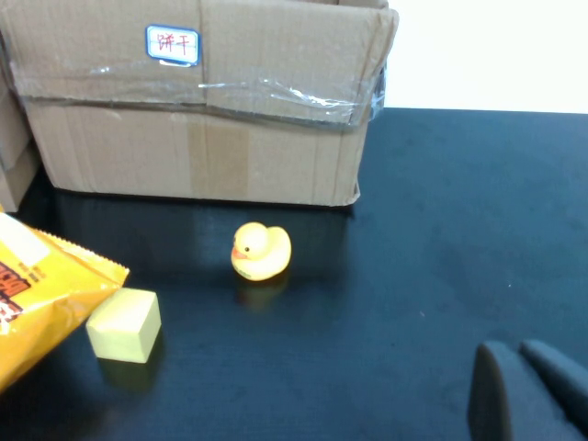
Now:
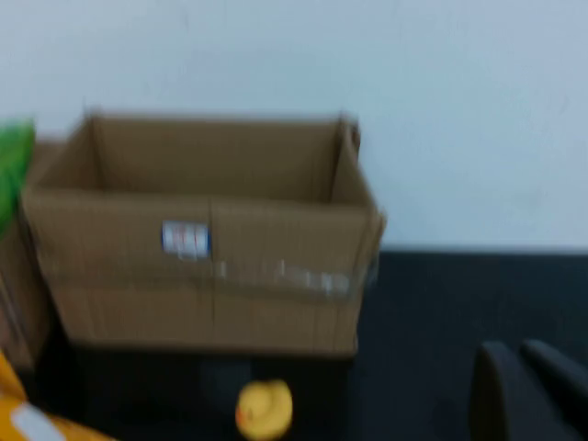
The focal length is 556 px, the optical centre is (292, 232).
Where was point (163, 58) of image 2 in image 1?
out of view
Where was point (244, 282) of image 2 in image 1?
[239, 100]
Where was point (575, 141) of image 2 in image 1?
out of view
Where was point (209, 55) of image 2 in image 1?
out of view
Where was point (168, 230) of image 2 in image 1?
[153, 27]
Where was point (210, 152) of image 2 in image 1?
out of view
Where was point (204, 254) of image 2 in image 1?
[194, 63]
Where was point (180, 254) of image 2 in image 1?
[167, 64]
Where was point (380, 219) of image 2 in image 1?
[392, 16]
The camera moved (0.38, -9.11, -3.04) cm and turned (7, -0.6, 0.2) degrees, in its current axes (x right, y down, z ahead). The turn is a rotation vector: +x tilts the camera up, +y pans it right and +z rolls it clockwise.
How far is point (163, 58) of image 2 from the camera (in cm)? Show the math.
In image 1: out of view, so can't triangulate
Depth ≈ 56.4 cm
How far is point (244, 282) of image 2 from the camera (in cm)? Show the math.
In image 1: (239, 100)
Lens distortion: small
Corrected for the turn = (239, 100) rotated by (-7, 0.6, -0.2) degrees = (246, 170)
Shift in y = 170 - 282 = -112 px
Pixels from centre = 170 - 232 = -62 px
Depth = (focal length · move down - pixels from centre · move ahead) / shift = (556 · (-9.11) - (-62) · (-3.04)) / (-112) = (-5065.16 - 188.48) / (-112) = -5253.64 / (-112) = 46.9 cm
